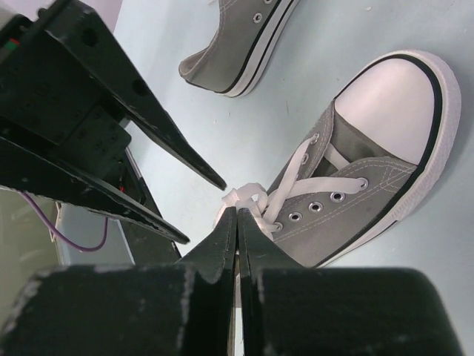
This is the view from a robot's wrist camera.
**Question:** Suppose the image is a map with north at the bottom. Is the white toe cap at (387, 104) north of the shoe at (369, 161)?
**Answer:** no

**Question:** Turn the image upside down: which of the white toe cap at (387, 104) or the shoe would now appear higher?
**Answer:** the shoe

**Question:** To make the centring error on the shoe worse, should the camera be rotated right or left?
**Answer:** left

